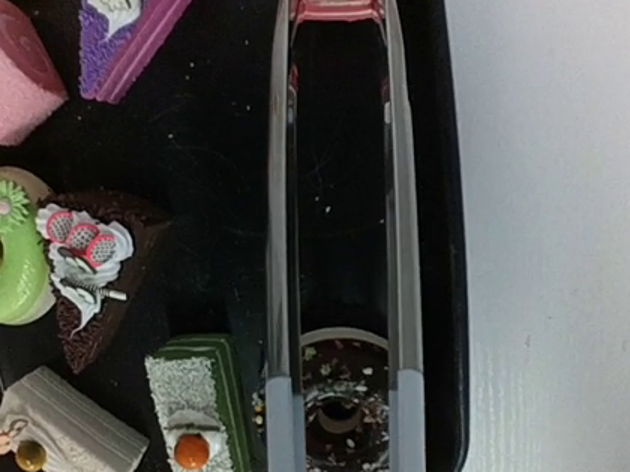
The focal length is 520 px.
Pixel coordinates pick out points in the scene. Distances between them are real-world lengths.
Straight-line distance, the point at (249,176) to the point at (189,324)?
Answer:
Approx. 6.8 cm.
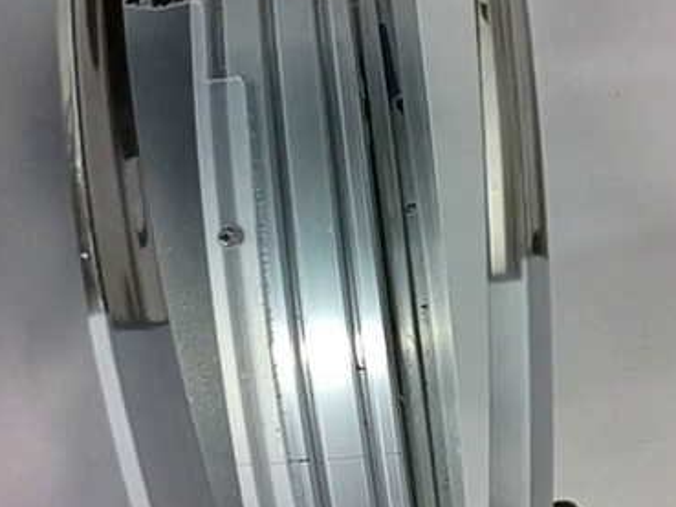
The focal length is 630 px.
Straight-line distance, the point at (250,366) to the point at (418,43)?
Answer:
Approx. 19.5 cm.
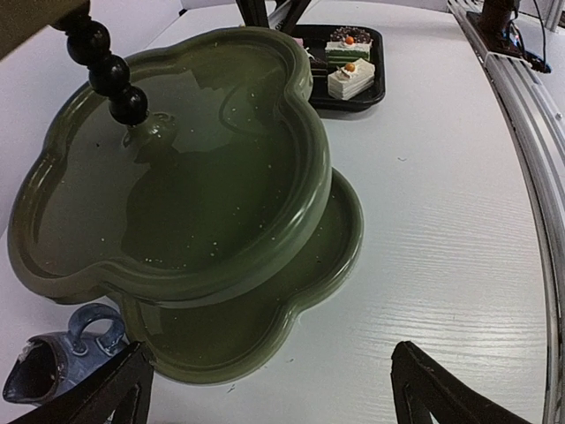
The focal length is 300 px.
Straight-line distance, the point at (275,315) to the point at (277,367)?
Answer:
Approx. 4.2 cm.
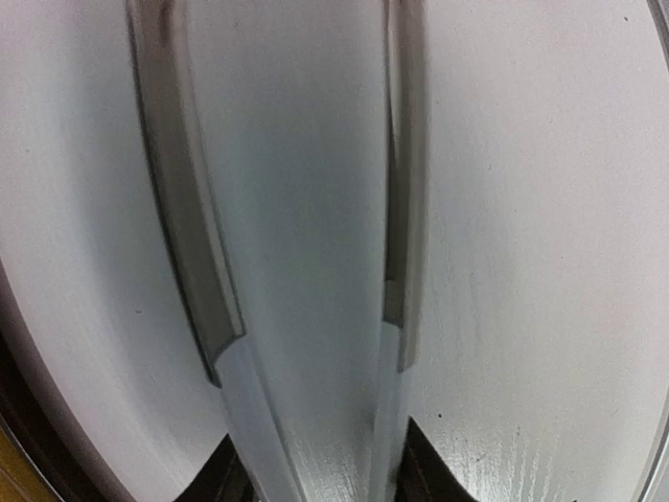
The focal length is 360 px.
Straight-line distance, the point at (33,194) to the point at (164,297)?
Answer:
Approx. 5.1 cm.
